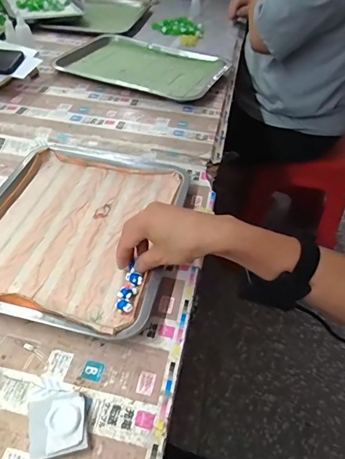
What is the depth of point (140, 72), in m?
0.84
